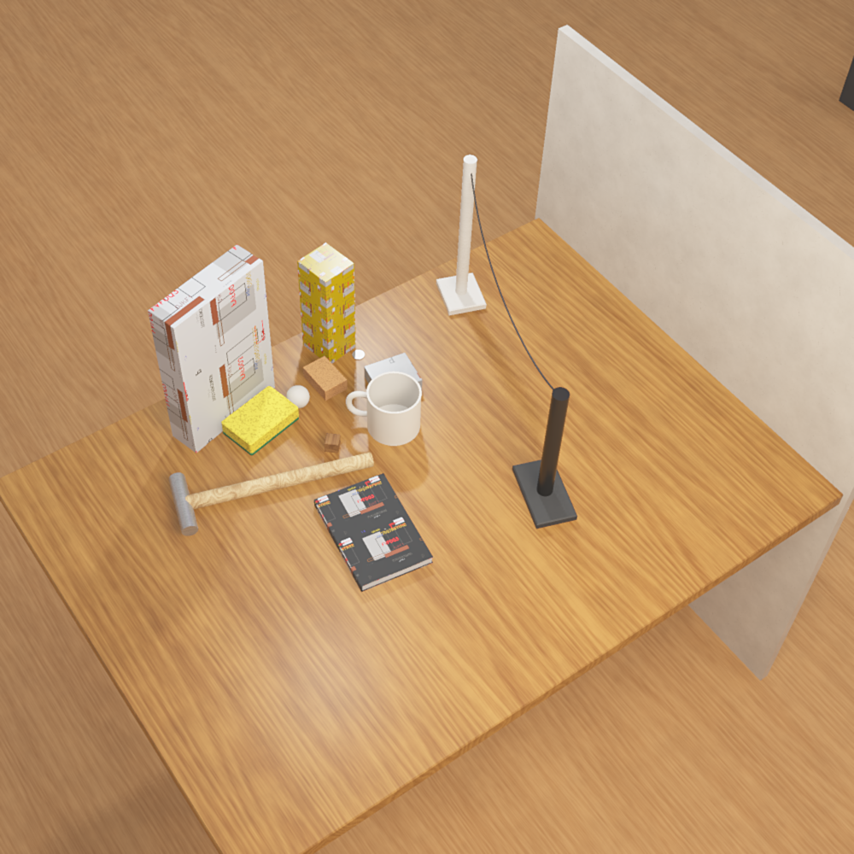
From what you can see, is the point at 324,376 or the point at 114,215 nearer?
the point at 324,376

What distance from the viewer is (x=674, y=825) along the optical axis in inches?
97.72

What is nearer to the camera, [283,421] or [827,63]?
[283,421]

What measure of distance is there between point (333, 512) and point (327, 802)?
1.579 ft

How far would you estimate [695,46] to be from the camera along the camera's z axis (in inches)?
159.39

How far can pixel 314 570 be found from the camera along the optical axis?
6.759 ft

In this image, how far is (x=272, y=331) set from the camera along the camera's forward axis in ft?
10.66

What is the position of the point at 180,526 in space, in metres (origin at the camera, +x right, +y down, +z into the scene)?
(-0.394, 0.159, 2.085)

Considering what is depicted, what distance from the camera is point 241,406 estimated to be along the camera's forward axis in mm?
2222

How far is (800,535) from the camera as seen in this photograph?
2336 mm

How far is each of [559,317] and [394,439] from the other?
1.417 ft

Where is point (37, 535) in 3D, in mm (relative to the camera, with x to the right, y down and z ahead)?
(-624, 173, 2086)

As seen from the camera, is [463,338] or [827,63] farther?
[827,63]

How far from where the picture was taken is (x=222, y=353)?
2101 millimetres

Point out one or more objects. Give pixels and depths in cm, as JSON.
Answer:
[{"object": "hammer", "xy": [254, 487], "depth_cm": 212.9}, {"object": "box", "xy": [327, 302], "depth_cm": 220.5}]

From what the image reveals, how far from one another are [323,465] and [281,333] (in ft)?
3.75

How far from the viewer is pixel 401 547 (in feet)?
6.80

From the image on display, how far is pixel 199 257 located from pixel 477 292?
1207 millimetres
